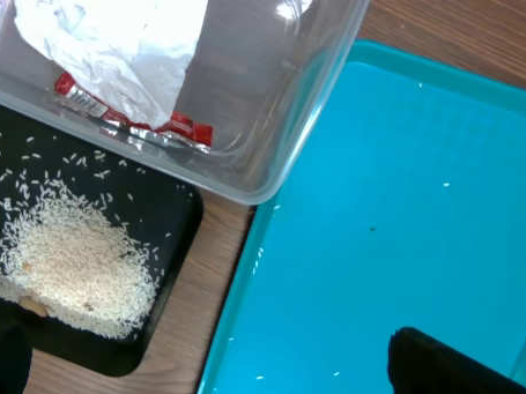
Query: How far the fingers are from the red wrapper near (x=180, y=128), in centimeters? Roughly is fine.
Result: 22 centimeters
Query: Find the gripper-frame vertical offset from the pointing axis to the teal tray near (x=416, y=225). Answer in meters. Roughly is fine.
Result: 0.09 meters down
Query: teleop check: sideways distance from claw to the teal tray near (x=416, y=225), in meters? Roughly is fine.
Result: 0.19 meters to the right
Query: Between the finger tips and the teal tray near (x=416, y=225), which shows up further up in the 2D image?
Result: the teal tray near (x=416, y=225)
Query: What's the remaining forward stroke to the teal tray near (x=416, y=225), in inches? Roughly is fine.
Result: 9 inches
